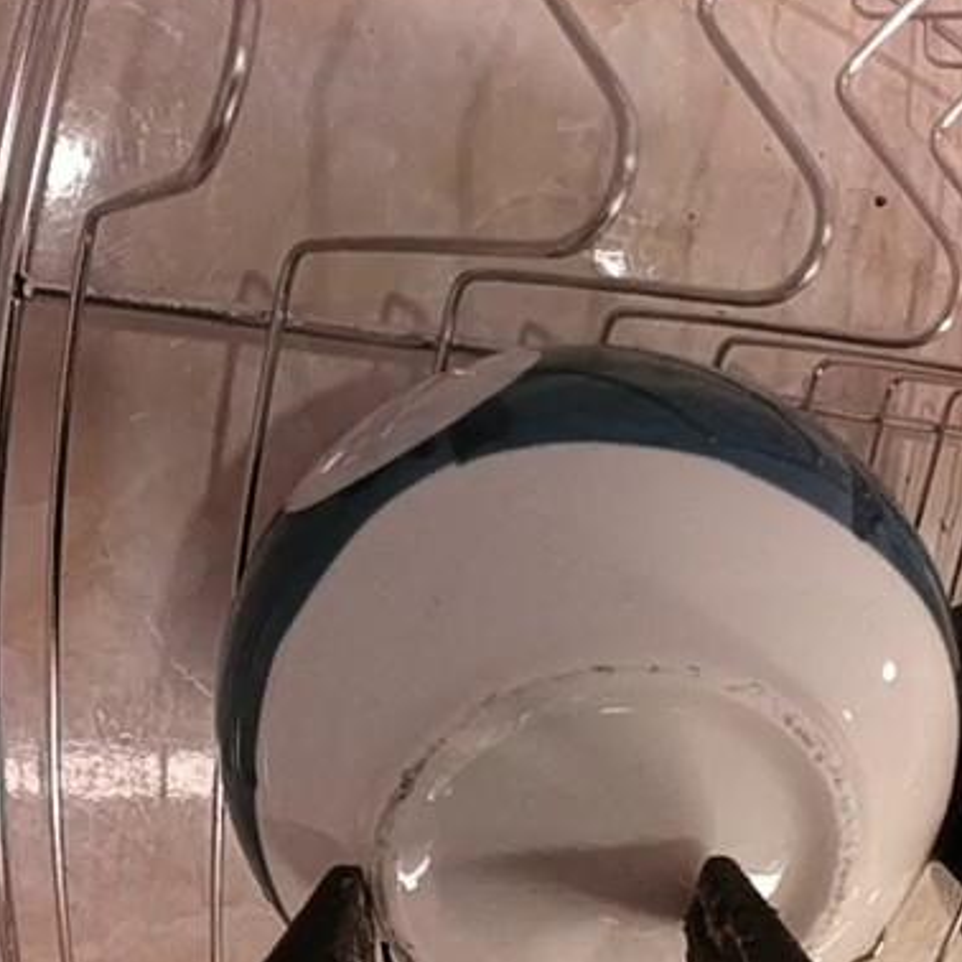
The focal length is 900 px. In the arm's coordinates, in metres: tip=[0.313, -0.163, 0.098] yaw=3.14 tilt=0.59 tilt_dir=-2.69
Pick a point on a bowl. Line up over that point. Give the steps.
Bowl: pixel (586, 629)
Going straight down, the gripper lands at: (530, 900)
Offset right in the image: about 0.006 m
Offset up in the image: about 0.033 m
Image right, in the arm's axes = (cos(yaw), sin(yaw)) = (cos(3.14), sin(3.14)) = (-1.000, 0.002)
Image up, in the arm's axes = (-sin(yaw), cos(yaw)) = (-0.002, -1.000)
Move = offset right * image right + offset up * image up = 0.006 * (-1.000, 0.002) + 0.033 * (-0.002, -1.000) = (-0.006, -0.033) m
New position = tip + move = (0.313, -0.163) + (-0.006, -0.033) = (0.307, -0.196) m
Distance to move = sqrt((-0.006)^2 + (-0.033)^2) = 0.034 m
Already lined up (within 0.02 m)? 0.034 >= 0.02, so no
